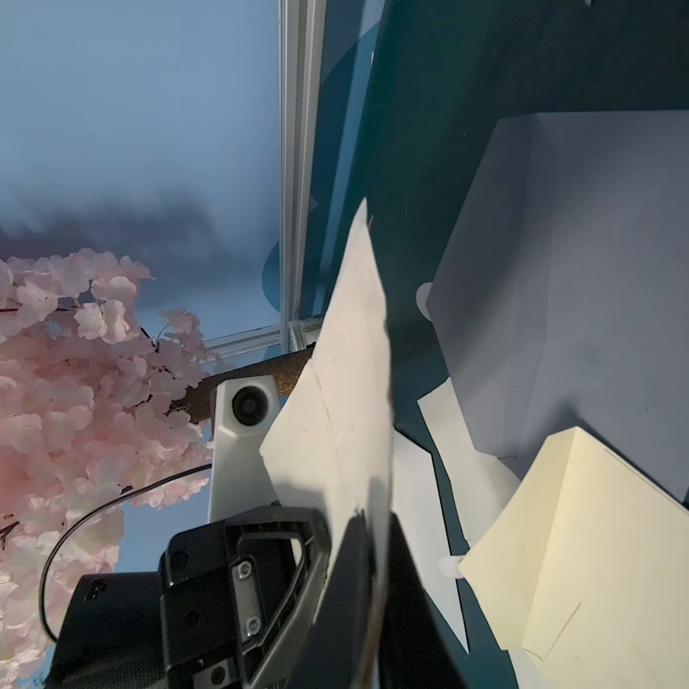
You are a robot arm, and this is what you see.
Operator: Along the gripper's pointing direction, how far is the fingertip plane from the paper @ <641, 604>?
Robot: Around 5.5 centimetres to go.
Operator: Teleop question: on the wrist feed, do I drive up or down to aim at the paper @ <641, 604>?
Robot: Down, as the camera sees it.
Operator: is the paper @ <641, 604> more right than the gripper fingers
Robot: yep
